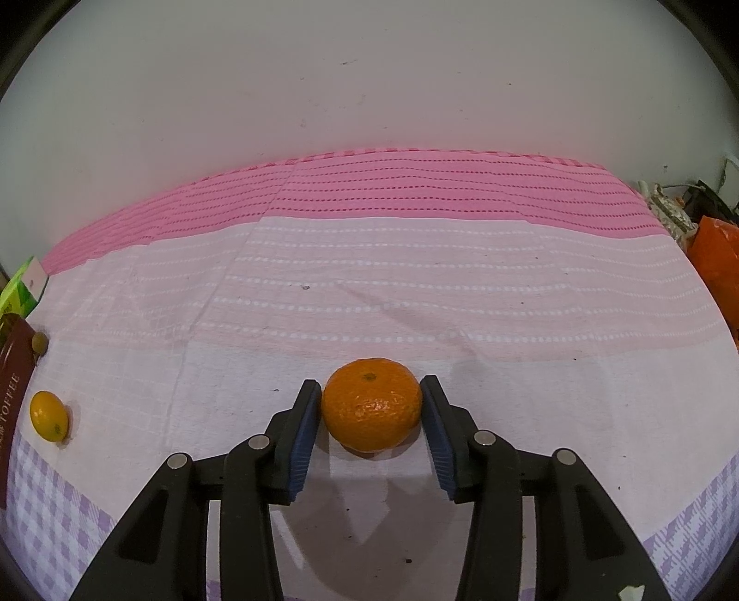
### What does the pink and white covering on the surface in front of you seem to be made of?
It seems to be made of woven fabric.

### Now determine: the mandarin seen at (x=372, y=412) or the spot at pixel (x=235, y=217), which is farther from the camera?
the spot at pixel (x=235, y=217)

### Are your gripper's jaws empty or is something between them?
They have a round orange fruit between them.

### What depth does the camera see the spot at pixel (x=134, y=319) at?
16.2 centimetres

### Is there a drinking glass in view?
No, there isn't.

